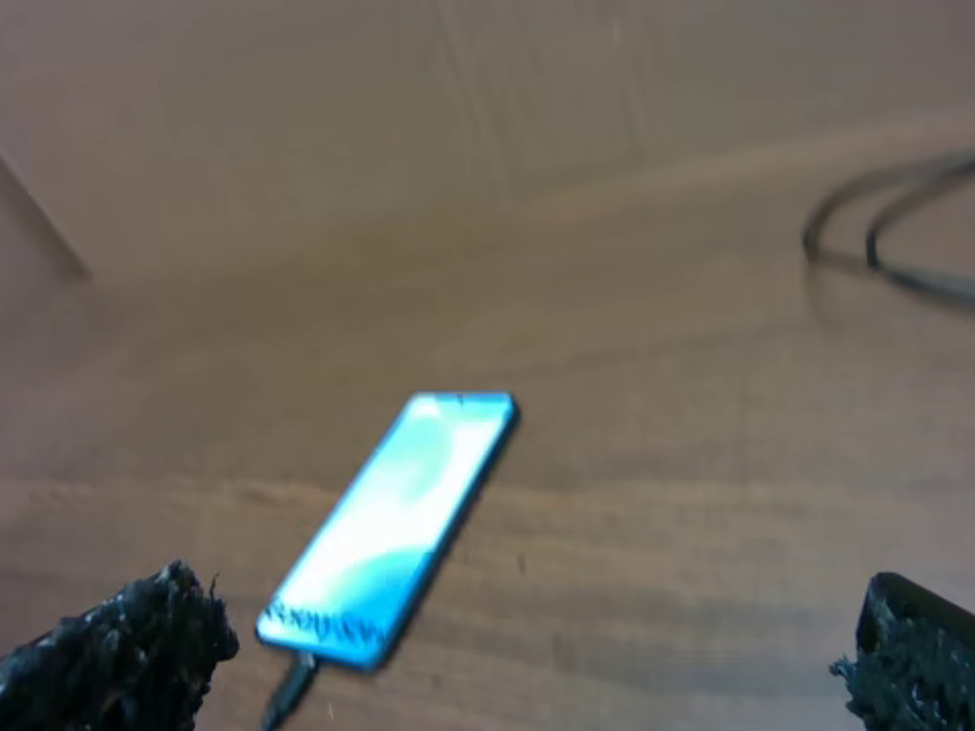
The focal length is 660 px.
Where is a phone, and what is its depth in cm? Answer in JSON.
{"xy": [348, 595], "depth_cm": 29.4}
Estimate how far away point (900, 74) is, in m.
0.492
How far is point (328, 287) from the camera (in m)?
0.610
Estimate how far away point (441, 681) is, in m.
0.255
